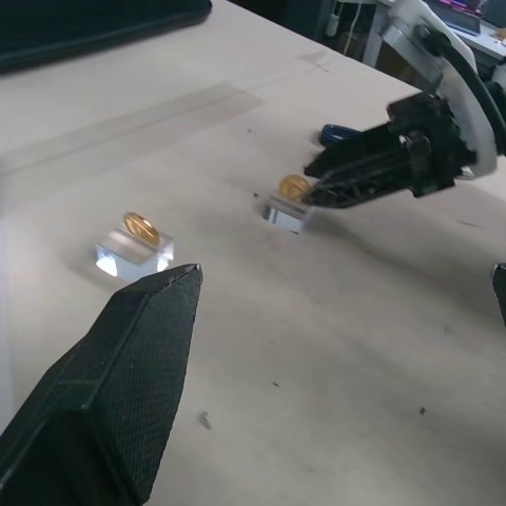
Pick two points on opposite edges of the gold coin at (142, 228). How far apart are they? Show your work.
Physical span ~ 2.4 cm
Edge pixels: (125, 218), (158, 238)
Span in the image = sqrt((158 - 125)**2 + (238 - 218)**2) = 39 px
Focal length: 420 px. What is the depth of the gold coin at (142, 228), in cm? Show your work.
Distance = focal length * physical span / span in the image = 420 * 2.4 / 39 = 25.8 cm
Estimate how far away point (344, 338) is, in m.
0.237
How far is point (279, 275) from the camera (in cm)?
26.0
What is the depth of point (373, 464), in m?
0.188
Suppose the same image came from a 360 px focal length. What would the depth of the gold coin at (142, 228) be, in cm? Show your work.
Distance = focal length * physical span / span in the image = 360 * 2.4 / 39 = 22.2 cm
